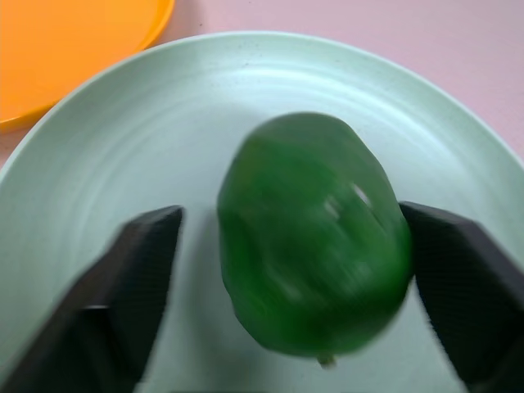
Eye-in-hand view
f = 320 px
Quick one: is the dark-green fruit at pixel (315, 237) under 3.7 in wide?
Yep.
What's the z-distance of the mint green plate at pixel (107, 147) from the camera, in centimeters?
12 cm.
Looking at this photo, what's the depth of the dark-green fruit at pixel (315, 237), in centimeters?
7 cm.
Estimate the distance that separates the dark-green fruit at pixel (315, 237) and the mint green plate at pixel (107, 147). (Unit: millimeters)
93 mm.
